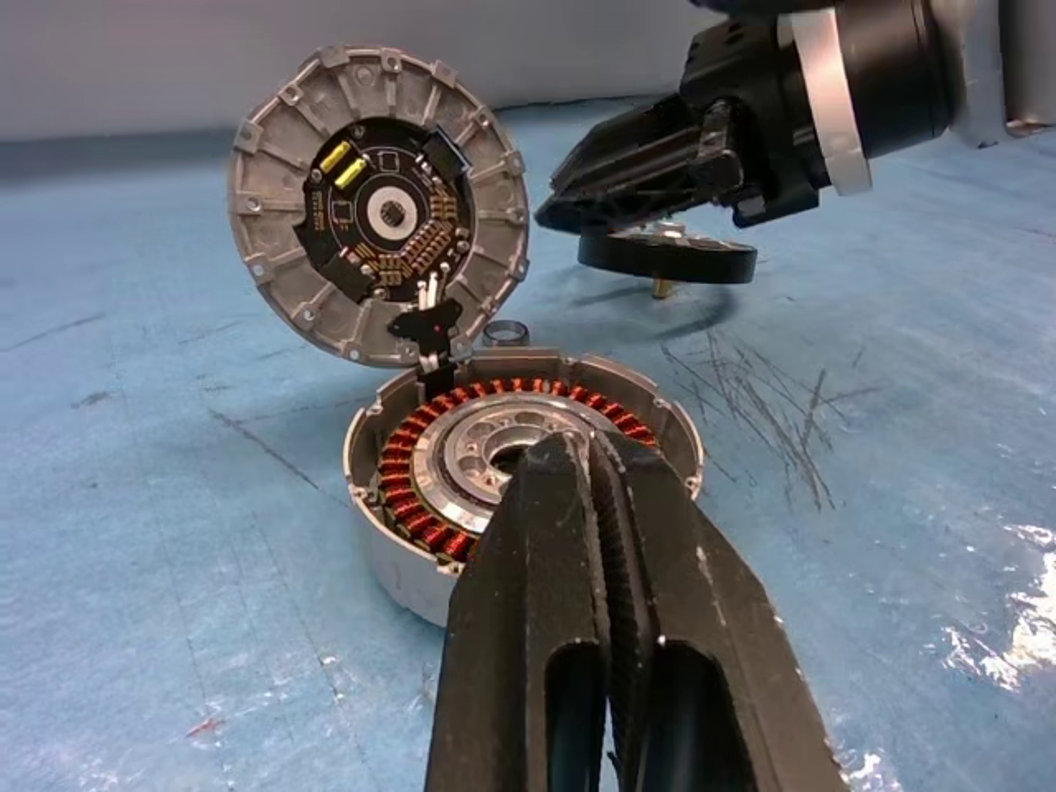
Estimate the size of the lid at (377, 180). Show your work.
Physical span: about 8.8 cm
Edge pixels: (377, 48), (377, 365)
Span in the image = 365 - 48 = 317 px
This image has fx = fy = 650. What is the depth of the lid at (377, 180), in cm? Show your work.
Depth = focal length * physical span / span in the image = 650 * 8.8 / 317 = 18.0 cm
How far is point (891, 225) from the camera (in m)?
0.43
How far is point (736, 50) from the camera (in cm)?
20.0
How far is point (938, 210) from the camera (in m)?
0.46
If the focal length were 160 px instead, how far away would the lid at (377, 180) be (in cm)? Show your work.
Depth = focal length * physical span / span in the image = 160 * 8.8 / 317 = 4.4 cm
